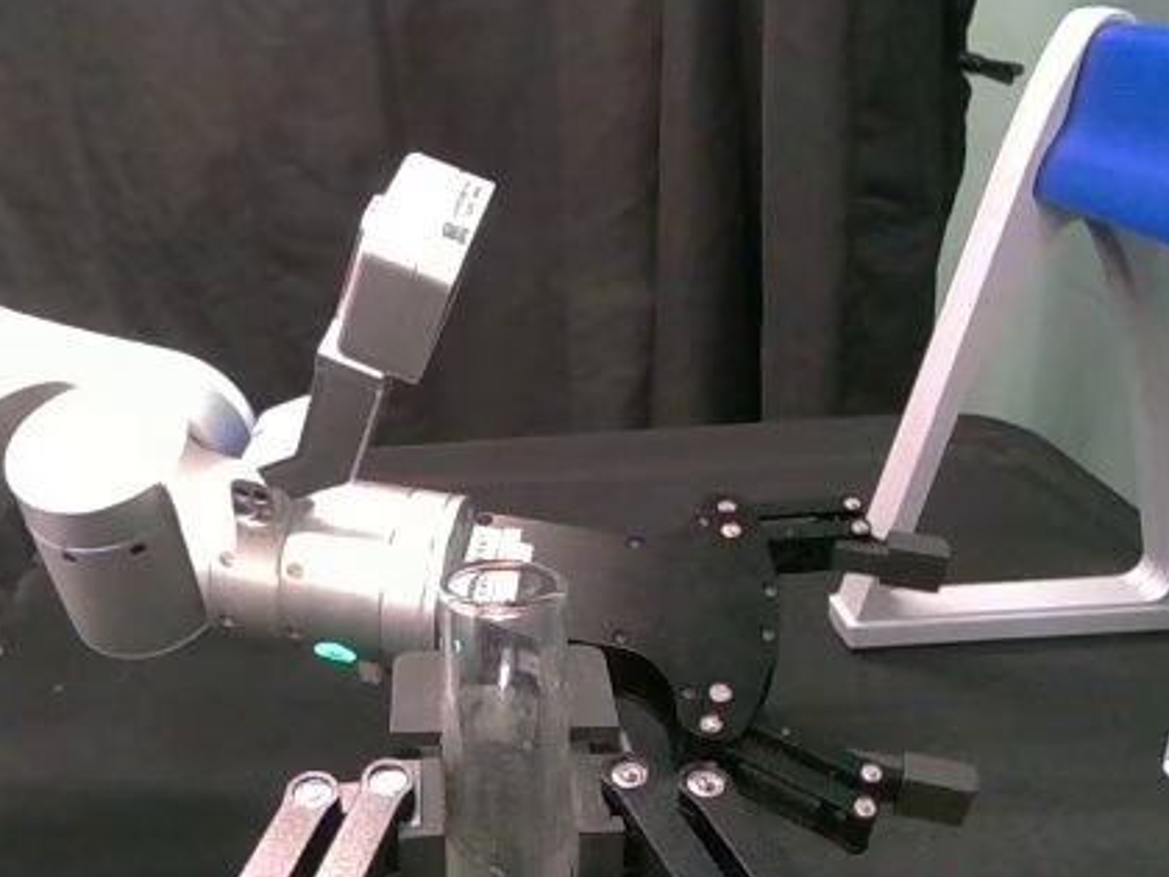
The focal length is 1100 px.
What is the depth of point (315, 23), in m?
1.14
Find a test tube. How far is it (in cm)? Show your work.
Location: (507, 728)
Endpoints: (442, 735), (565, 732)
Size in the image = sqrt((565 - 442)^2 + (735 - 732)^2) = 123 px
True size: about 1.6 cm
Depth = focal length * true size / size in the image = 1100 * 1.6 / 123 = 14.3 cm
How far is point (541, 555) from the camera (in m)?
0.34
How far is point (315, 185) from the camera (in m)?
1.19
